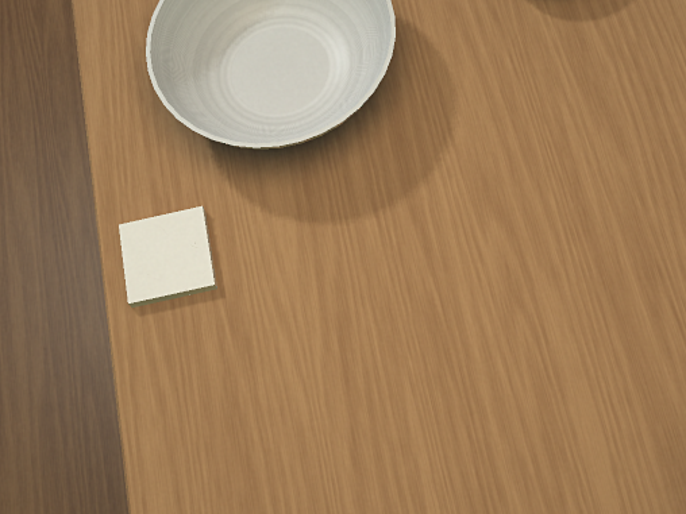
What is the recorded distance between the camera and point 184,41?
72.3cm

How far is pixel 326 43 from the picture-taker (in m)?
0.731

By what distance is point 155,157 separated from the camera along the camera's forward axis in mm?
717

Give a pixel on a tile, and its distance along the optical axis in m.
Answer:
(168,257), 0.678 m

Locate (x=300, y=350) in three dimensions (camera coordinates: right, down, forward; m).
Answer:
(-0.027, 0.059, 0.652)

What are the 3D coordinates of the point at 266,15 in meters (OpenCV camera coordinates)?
(-0.055, -0.172, 0.744)

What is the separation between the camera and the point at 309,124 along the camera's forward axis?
0.701 m

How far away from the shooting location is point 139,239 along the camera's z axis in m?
0.685

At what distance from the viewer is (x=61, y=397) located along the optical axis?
1393 millimetres

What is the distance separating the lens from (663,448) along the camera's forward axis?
1.983 feet

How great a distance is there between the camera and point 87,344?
1418mm

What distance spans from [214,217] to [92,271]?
2.660 feet

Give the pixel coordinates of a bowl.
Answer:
(270, 43)
